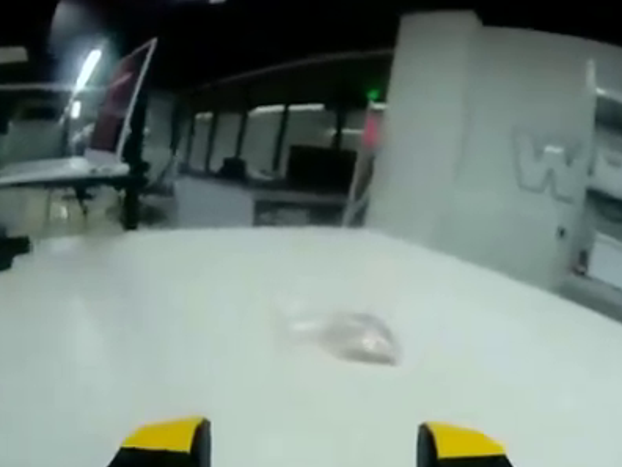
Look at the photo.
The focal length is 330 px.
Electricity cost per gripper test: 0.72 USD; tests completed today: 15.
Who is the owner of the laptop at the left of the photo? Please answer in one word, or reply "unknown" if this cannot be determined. Unknown
What depth does the camera see the spot at column 346, row 337 at? Reply in plain English. 13 inches.
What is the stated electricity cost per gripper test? 0.72 USD
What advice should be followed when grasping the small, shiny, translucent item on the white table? It should be gripped gently and lifted slowly, as it may be delicate.
Which one is farther, camera-wise: the tilted screen at column 120, row 101 or the point at column 470, row 120? Reply in plain English. The point at column 470, row 120 is deeper.
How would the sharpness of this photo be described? Blurry and lacking detail
